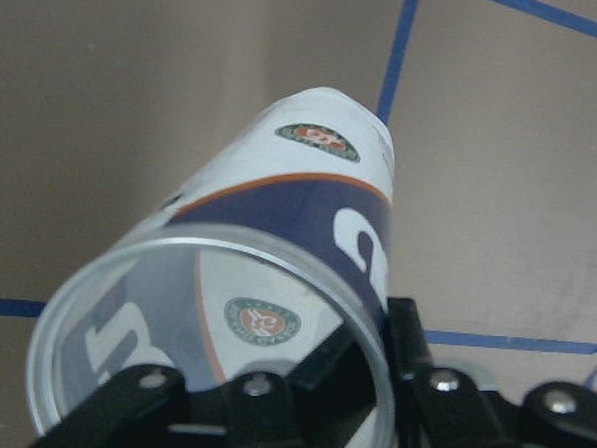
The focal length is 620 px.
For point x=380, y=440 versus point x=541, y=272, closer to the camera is point x=380, y=440.
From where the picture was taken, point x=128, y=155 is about 35cm away.
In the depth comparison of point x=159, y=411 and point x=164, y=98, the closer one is point x=159, y=411.
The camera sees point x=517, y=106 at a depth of 42cm.
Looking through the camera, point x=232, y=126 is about 36cm away.
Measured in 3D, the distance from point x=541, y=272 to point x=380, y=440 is 36cm.
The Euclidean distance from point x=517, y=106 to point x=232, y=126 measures 20cm.
